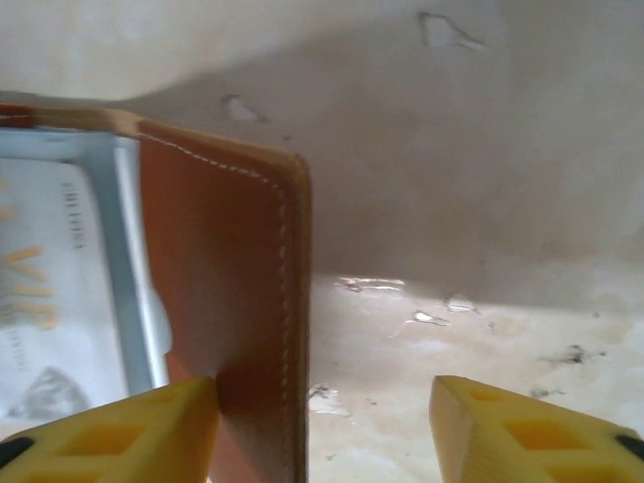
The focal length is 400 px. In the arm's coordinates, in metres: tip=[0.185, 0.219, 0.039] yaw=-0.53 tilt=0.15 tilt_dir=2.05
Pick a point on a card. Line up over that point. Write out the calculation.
Card: at (55, 292)
Where the gripper would land: (324, 395)
Gap right in the picture ≈ -0.078 m
Gap up in the picture ≈ 0.015 m
Picture right, in the arm's axes = (cos(yaw), sin(yaw)) = (cos(-0.53), sin(-0.53)) = (0.863, -0.506)
Picture up, in the arm's axes = (-sin(yaw), cos(yaw)) = (0.506, 0.863)
Move = gap right · picture right + gap up · picture up = -0.078 · (0.863, -0.506) + 0.015 · (0.506, 0.863) = (-0.060, 0.052) m
Target = tip + move = (0.185, 0.219) + (-0.060, 0.052) = (0.125, 0.271) m
Length of the move = √((-0.060)² + 0.052²) = 0.079 m
Lined up already (within 0.02 m)? 0.079 ≥ 0.02, so no
